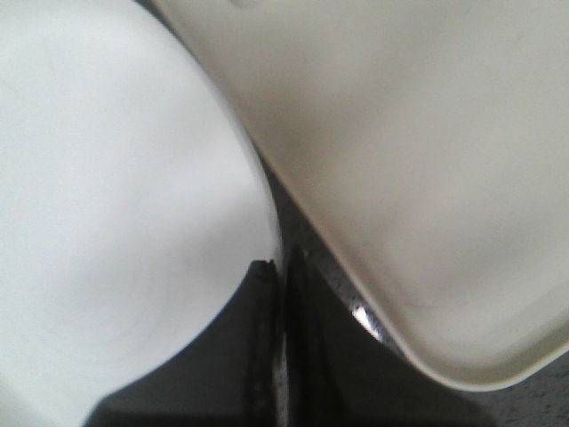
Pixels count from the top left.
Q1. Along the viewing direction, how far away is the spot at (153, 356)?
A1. Estimated at 6.3 inches.

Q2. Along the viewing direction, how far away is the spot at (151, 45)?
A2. Estimated at 5.8 inches.

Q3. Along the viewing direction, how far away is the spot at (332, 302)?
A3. Estimated at 3.7 inches.

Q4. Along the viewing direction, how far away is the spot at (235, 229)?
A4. Estimated at 5.9 inches.

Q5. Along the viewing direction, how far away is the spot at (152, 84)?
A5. Estimated at 5.9 inches.

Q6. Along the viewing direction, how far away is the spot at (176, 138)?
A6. Estimated at 5.9 inches.

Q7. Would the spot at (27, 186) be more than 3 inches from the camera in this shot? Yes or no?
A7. yes

